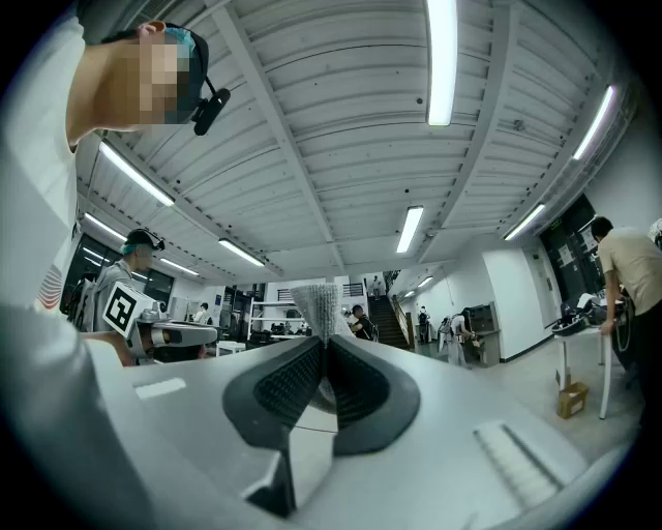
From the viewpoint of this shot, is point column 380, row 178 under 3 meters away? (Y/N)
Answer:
Y
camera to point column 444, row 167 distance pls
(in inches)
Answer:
61.6
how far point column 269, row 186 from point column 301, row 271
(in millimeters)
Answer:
3154
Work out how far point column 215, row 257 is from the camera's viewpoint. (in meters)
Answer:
3.738
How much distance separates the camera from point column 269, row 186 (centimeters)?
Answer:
192.6
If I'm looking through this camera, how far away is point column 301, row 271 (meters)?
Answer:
4.782
